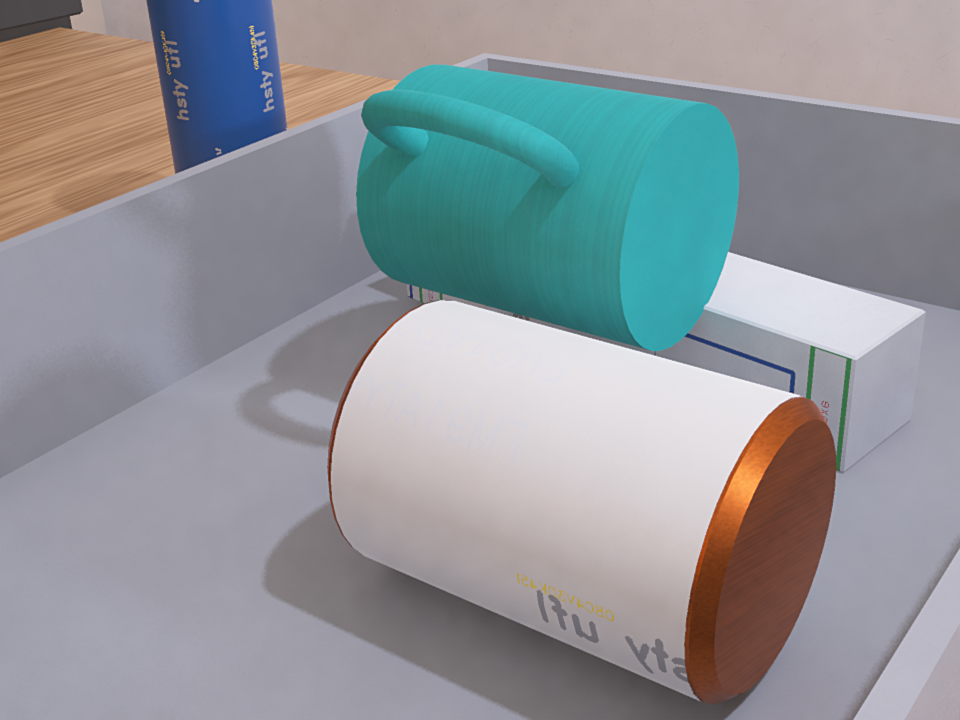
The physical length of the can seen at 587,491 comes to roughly 12.6 centimetres.
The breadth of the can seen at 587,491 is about 7.0 centimetres.
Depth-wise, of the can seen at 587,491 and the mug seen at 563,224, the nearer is the can.
